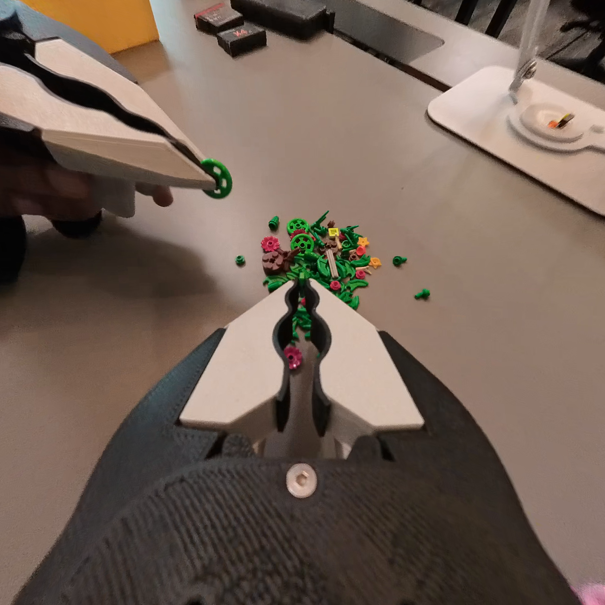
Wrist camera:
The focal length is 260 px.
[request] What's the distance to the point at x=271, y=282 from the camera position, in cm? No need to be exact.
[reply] It's 19 cm away.
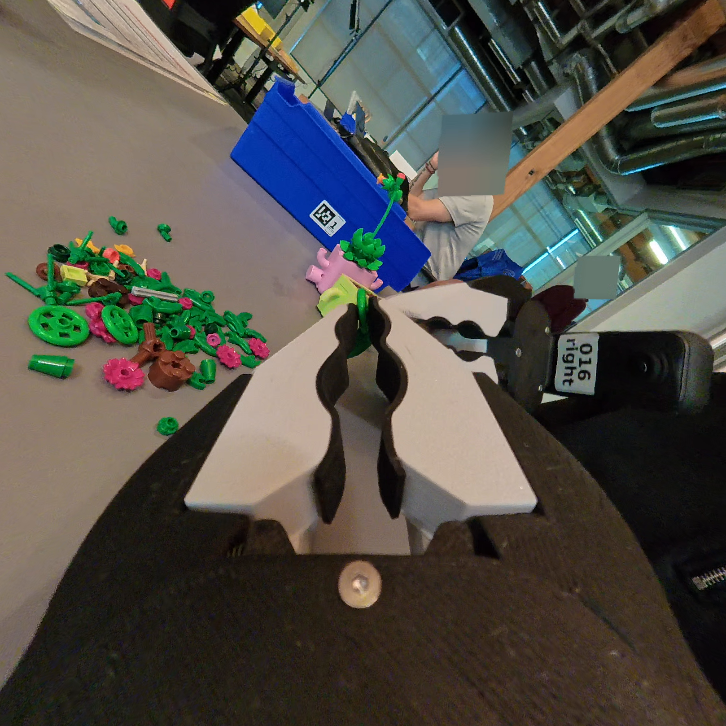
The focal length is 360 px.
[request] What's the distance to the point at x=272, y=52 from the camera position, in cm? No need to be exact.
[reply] It's 310 cm away.
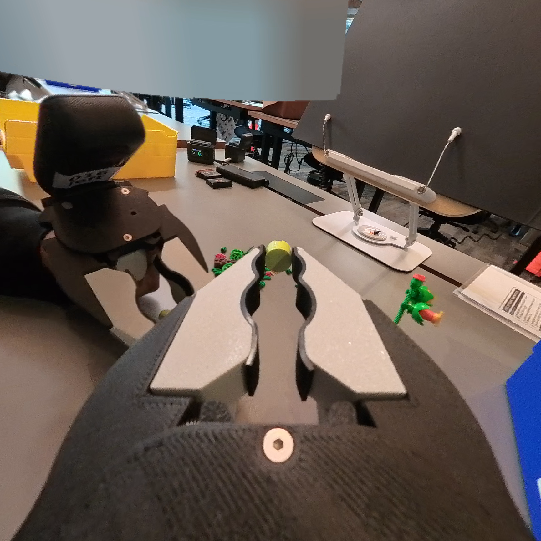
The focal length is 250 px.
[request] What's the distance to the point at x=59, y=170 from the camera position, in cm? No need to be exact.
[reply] It's 15 cm away.
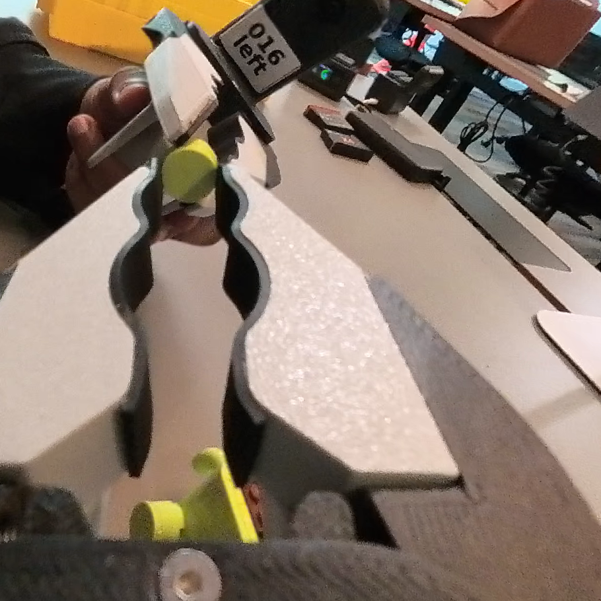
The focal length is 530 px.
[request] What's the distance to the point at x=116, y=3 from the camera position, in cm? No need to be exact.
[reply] It's 46 cm away.
